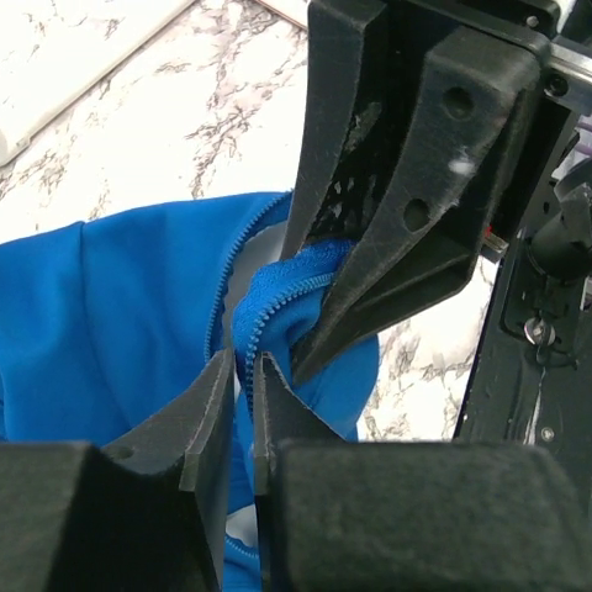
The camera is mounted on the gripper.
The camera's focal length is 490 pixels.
Which direction, left or right, aligns the end effector with the zipper teeth @ column 302, row 289?
Right.
How much more forward travel do the fingers need to be level with the zipper teeth @ column 302, row 289?
About 2.1 centimetres.
